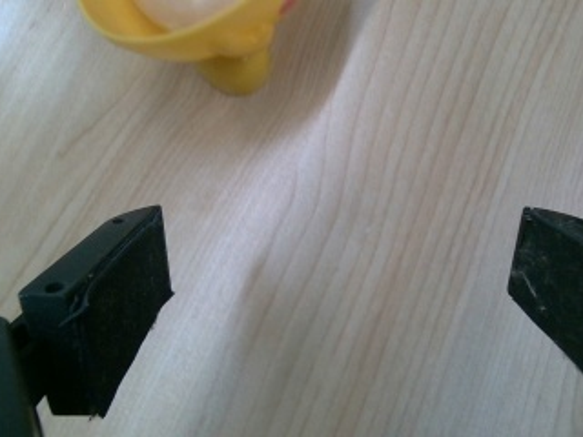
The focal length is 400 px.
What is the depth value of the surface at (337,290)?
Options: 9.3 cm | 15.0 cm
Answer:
15.0 cm
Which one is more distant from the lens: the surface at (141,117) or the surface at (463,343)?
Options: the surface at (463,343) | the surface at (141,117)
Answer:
the surface at (141,117)
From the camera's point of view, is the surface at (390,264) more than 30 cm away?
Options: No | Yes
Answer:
No
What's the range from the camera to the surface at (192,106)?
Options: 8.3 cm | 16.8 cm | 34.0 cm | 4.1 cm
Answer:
16.8 cm
